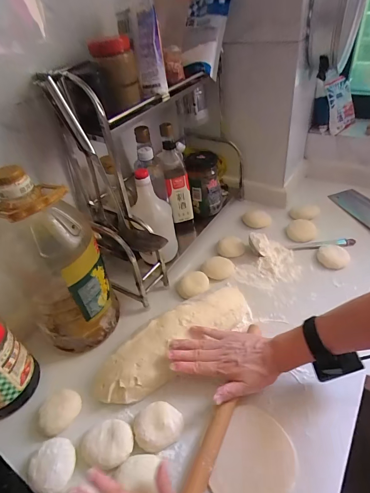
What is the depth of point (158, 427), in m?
0.460
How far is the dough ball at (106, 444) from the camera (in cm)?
46.1
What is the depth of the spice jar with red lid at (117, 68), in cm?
52.8
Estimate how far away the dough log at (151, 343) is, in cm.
55.7
